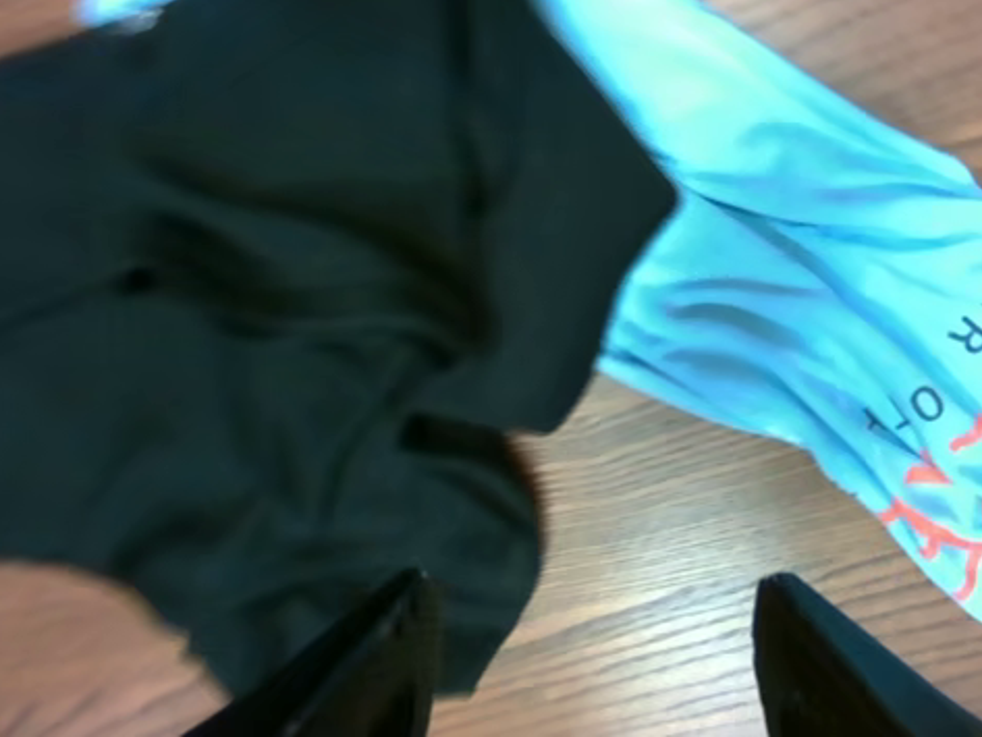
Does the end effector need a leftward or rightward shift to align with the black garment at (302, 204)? Left, no doubt.
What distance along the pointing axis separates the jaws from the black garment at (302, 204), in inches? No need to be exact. That'd be 8 inches.
